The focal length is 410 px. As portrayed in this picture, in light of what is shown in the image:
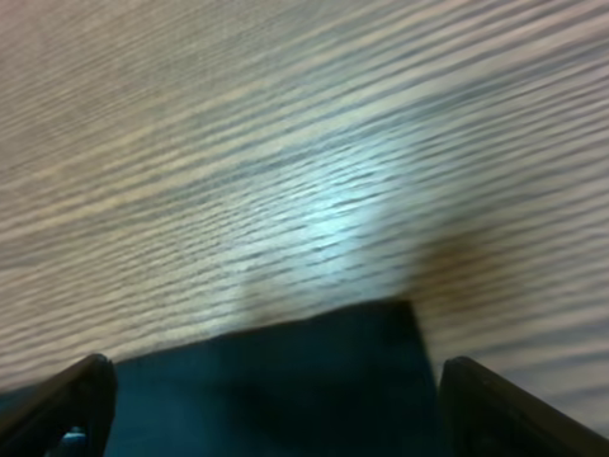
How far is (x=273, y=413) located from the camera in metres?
0.153

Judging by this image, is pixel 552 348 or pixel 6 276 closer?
pixel 552 348

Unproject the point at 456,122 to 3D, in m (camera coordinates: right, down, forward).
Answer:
(0.051, -0.036, 0.143)

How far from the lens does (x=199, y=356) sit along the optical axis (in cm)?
16.0

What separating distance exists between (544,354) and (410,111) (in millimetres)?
91

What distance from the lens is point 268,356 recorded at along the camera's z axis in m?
0.154

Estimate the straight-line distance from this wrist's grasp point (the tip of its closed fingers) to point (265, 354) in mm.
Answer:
62

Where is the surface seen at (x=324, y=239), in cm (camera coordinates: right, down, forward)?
(0.7, 0.4, 15.1)

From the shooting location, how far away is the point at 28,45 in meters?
0.179

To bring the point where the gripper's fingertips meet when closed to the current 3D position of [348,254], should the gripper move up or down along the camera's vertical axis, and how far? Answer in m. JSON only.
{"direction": "up", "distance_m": 0.025}

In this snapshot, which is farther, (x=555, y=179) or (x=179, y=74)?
(x=179, y=74)

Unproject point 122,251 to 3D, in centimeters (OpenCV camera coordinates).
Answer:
(-7.6, 1.0, 16.7)

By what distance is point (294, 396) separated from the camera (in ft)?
0.498

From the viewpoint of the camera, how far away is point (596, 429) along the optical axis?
133mm

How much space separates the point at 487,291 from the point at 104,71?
0.174 metres

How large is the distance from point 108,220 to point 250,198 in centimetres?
6.4

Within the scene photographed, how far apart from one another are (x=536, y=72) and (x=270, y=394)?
0.144 metres

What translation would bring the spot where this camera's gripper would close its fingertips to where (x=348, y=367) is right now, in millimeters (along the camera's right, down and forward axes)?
(22, 15, 54)

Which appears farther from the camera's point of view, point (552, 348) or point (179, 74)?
point (179, 74)

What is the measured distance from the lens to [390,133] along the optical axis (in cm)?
14.7

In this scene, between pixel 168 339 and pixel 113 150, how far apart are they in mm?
82

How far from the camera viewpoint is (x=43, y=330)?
17.5 cm

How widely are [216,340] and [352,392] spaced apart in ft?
0.178

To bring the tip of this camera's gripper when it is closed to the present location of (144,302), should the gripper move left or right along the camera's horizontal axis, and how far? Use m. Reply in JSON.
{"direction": "left", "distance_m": 0.059}

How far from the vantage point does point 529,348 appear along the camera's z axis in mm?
137
